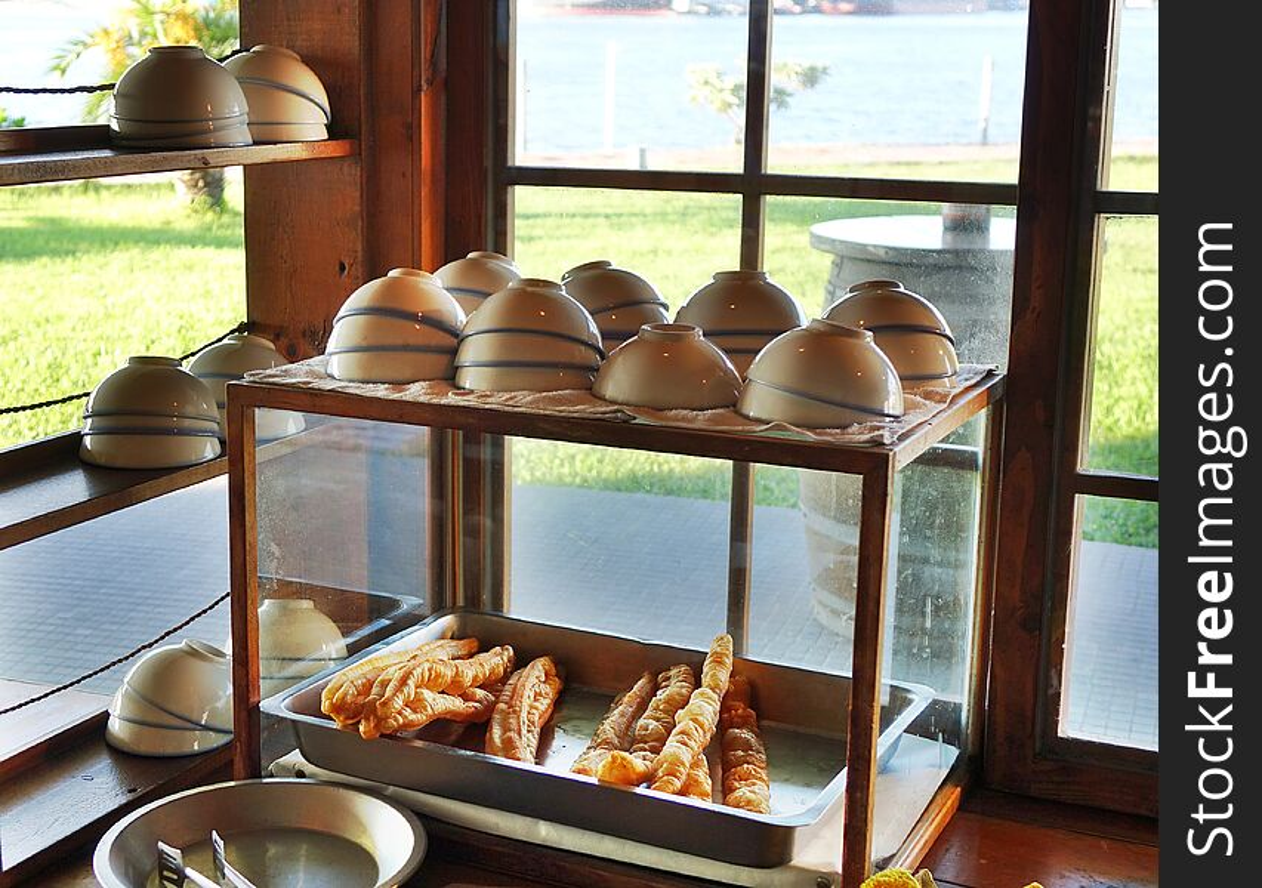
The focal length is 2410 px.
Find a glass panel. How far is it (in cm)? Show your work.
Location: (931, 629)
Edge pixels: (882, 865), (953, 434)
Size in pixels = √((953 - 882)² + (865 - 434)²) = 437 px
Physical size ≈ 41.5 cm
Distance from the camera = focal length × physical size / size in pixels = 2410 × 41.5 / 437 = 228.9 cm
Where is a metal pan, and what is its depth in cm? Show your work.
Location: (576, 718)
Edge pixels: (262, 706), (883, 759)
Size in pixels = √((883 - 262)² + (759 - 706)²) = 623 px
Physical size ≈ 59.4 cm
Distance from the camera = focal length × physical size / size in pixels = 2410 × 59.4 / 623 = 229.8 cm
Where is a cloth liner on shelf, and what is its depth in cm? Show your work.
Location: (601, 409)
Edge pixels: (252, 379), (991, 373)
Size in pixels = √((991 - 252)² + (379 - 373)²) = 739 px
Physical size ≈ 67.4 cm
Distance from the camera = focal length × physical size / size in pixels = 2410 × 67.4 / 739 = 219.8 cm
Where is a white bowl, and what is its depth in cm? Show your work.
Location: (821, 379)
Edge pixels: (746, 381), (897, 378)
Size in pixels = √((897 - 746)² + (381 - 378)²) = 151 px
Physical size ≈ 13.2 cm
Distance from the camera = focal length × physical size / size in pixels = 2410 × 13.2 / 151 = 210.7 cm
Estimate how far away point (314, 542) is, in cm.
242.0
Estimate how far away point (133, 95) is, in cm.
236.8
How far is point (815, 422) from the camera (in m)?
2.098
